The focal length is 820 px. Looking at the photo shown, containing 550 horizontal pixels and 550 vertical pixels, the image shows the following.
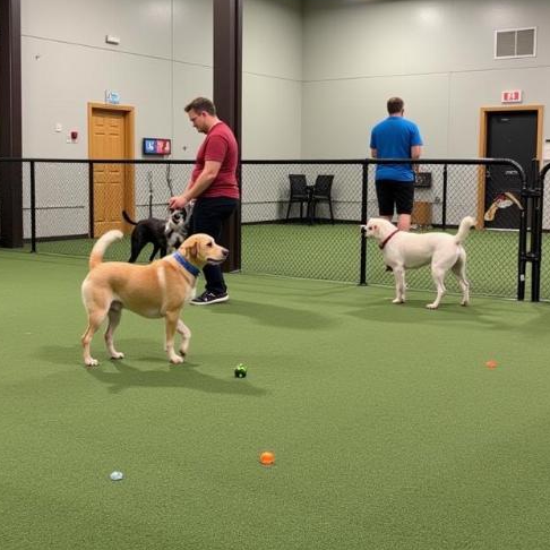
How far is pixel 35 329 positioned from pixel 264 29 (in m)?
12.5

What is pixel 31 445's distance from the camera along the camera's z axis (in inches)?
136

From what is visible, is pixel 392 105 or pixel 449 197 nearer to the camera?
pixel 392 105

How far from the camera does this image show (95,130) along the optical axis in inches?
535

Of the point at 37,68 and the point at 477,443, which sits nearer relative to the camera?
the point at 477,443

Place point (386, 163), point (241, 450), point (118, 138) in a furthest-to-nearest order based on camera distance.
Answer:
point (118, 138) → point (386, 163) → point (241, 450)

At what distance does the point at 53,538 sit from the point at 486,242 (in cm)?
1120

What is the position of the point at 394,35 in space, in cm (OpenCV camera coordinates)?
(249, -499, 1692)

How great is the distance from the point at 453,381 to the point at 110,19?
1084 cm

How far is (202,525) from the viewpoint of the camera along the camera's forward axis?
2688 mm

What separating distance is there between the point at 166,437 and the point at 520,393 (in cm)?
195

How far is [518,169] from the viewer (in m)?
7.37

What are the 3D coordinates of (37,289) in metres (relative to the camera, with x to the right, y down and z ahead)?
(-2.28, 0.14, 7.85)

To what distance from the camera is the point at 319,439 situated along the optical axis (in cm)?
358

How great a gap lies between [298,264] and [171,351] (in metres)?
5.35

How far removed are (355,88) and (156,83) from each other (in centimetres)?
486

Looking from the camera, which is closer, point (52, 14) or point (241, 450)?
point (241, 450)

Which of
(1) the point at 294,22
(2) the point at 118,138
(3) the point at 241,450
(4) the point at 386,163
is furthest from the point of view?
(1) the point at 294,22

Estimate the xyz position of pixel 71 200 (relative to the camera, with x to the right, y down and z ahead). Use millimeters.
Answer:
(-3278, -1198, 13154)

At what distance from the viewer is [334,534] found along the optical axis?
2.63 metres

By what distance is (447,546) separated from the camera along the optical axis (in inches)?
101

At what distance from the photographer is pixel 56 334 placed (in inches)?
227

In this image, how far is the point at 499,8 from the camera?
622 inches
